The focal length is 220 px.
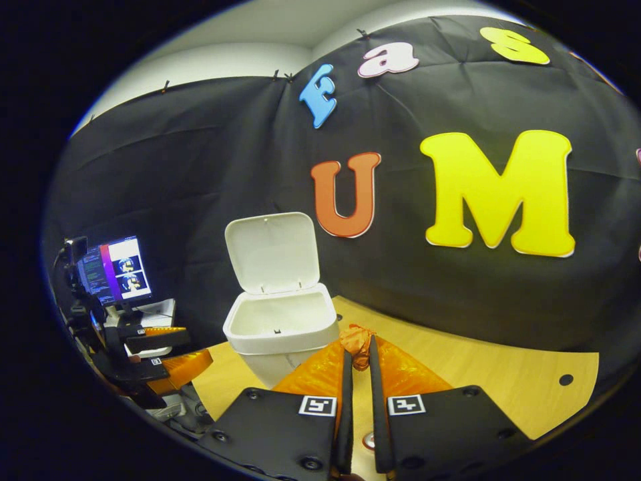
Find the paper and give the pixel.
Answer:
[358,336]

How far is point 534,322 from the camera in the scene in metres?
0.272

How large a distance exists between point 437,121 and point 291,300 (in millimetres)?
619

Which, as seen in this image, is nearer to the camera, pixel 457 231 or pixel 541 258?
pixel 541 258

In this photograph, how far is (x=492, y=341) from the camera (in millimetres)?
391

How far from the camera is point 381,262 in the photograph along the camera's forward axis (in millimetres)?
602

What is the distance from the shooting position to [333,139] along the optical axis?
2.227 feet

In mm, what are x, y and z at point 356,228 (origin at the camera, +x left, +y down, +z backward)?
(-111, -43, -644)

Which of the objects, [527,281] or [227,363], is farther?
[227,363]

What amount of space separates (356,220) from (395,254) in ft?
0.557

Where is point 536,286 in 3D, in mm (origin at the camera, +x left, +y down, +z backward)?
(-449, 111, -263)

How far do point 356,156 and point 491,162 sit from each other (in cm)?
38.7

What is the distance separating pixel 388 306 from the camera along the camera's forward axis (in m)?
0.646

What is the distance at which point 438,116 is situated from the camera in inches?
15.05

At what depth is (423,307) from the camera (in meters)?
0.533

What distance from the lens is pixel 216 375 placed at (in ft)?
1.585

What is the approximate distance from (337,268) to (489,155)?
0.631 metres

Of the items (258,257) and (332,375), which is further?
(258,257)
